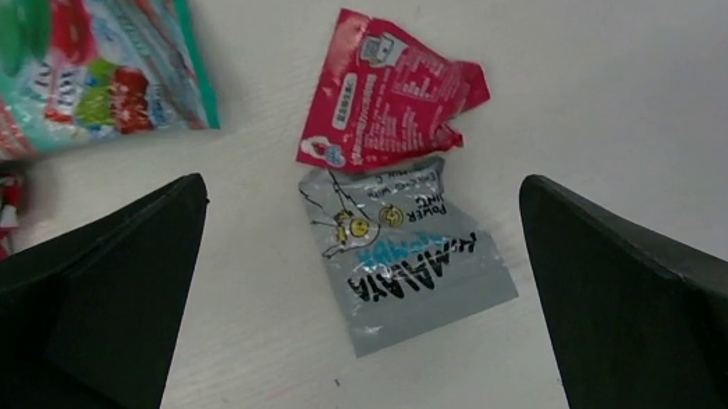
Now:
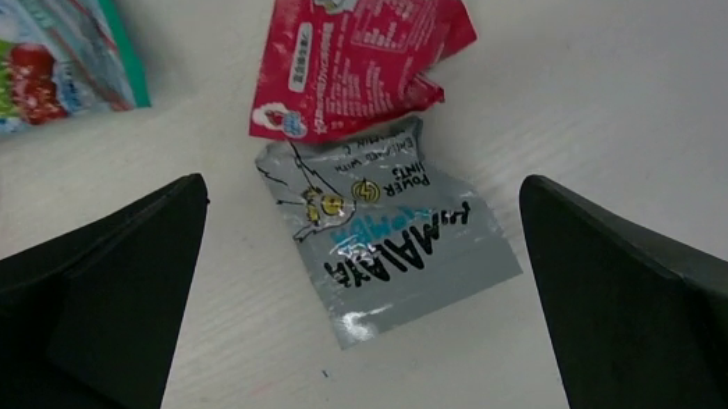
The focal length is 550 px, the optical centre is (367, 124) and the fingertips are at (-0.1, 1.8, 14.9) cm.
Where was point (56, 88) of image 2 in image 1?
[147, 105]
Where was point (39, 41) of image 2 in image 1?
[138, 65]
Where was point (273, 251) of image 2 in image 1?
[303, 266]
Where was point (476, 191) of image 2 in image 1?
[483, 225]
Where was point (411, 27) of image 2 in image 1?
[441, 82]
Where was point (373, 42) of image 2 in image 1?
[410, 92]
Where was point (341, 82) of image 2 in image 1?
[380, 122]
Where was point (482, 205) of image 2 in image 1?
[487, 237]
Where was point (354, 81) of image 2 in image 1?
[392, 122]
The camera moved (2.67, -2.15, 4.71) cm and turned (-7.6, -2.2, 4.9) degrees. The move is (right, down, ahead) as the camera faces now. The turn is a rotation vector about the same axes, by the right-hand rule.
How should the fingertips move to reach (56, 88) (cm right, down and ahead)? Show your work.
Match in image 1: (147, 105)
Lens distortion: small
Corrected for the turn = (147, 105) rotated by (7.6, 2.2, -4.9) degrees = (165, 50)
Shift in x = 165 - 56 = 109 px
Pixels from centre = 165 - 367 = -202 px
Depth = (focal length × move right - pixels from centre × move ahead) / shift = (550 × 2.67 - (-202) × 4.71) / 109 = (1468.5 - (-951.42)) / 109 = 2419.92 / 109 = 22.2 cm
Right of the camera ≈ -12.7 cm
Down from the camera ≈ -1.5 cm
Offset = (right, down, depth) - fingertips = (-12.7, -1.5, 22.2) - (-0.1, 1.8, 14.9) = (-12.6, -3.3, 7.3) cm
If I closed now, would that point be between the fingertips? no
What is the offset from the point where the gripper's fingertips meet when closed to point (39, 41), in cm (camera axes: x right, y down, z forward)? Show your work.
Match in image 1: (138, 65)
Lens distortion: small
Corrected for the turn = (138, 65) rotated by (7.6, 2.2, -4.9) degrees = (151, 11)
Shift in x = 151 - 39 = 112 px
Pixels from centre = 151 - 367 = -216 px
Depth = (focal length × move right - pixels from centre × move ahead) / shift = (550 × 2.67 - (-216) × 4.71) / 112 = (1468.5 - (-1017.36)) / 112 = 2485.86 / 112 = 22.2 cm
Right of the camera ≈ -13.4 cm
Down from the camera ≈ -3.4 cm
Offset = (right, down, depth) - fingertips = (-13.4, -3.4, 22.2) - (-0.1, 1.8, 14.9) = (-13.3, -5.2, 7.3) cm
If I closed now, would that point be between the fingertips? no
